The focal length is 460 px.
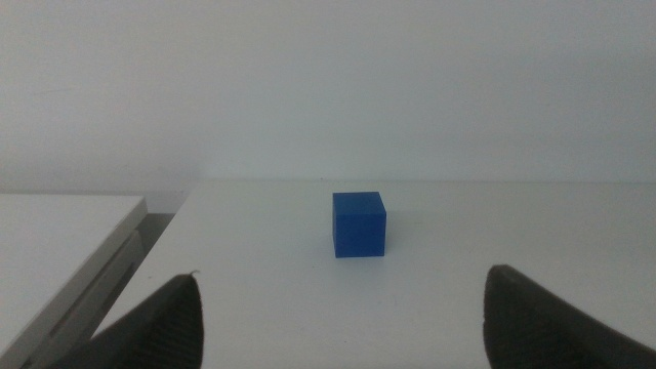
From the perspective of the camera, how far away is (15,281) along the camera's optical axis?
17.02 inches

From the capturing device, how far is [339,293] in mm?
417

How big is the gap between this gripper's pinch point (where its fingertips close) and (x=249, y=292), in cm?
31.5

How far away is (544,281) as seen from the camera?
43.3 centimetres

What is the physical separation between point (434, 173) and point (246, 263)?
298 millimetres

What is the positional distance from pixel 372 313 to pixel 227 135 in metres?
0.327

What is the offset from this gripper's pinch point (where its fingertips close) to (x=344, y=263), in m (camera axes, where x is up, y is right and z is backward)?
(-0.047, 0.013, -0.339)

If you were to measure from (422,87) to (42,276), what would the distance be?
0.461 m

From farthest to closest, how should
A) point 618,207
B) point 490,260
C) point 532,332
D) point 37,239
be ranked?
point 618,207 > point 37,239 > point 490,260 > point 532,332

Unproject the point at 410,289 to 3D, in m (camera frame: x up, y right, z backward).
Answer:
(-0.096, 0.075, -0.423)

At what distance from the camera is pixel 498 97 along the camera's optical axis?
0.584 m

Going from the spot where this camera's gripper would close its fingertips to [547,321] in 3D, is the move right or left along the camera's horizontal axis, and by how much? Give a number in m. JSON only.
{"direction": "right", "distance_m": 0.037}

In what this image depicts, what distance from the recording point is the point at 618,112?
1.931 feet

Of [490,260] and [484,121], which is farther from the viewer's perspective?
[484,121]

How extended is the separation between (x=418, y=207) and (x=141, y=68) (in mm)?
381

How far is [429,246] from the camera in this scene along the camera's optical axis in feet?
1.598

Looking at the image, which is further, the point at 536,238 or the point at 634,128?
the point at 634,128

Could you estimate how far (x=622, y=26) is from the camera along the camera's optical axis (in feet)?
1.781

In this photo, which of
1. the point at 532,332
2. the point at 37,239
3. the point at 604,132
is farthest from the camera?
the point at 604,132

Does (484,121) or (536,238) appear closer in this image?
(536,238)

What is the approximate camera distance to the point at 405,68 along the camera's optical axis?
0.570 metres

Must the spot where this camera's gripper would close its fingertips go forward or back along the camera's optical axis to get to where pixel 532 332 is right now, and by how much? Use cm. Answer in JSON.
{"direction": "back", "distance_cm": 2.6}

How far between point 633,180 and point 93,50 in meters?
0.718

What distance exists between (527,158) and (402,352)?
372mm

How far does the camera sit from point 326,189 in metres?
0.610

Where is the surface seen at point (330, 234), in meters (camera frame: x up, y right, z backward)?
(-0.054, 0.003, -0.508)

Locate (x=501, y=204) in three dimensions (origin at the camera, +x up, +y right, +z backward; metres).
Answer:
(-0.024, 0.214, -0.571)
